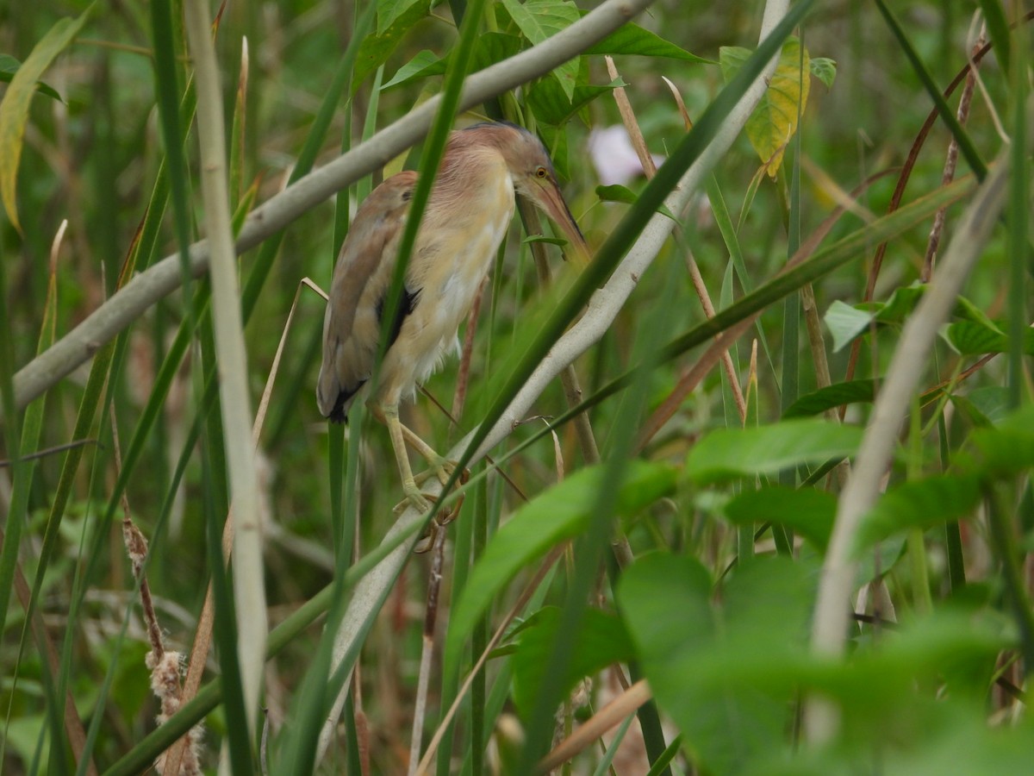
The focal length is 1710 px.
Prompt: How much distance lies between point <435, 228> and the bird @ <428, 278>, point to point? Round it.
Response: 0.03 m

Prompt: How far away from the viewer does the bird @ <428, 278> sit? Round it.
Response: 1.03 m

Prompt: What depth would a depth sensor at the camera report for point <470, 262>? Round it.
Response: 1.03 m

Prompt: Point <444, 247> is how far from the camera? Round it.
Response: 1.03 m

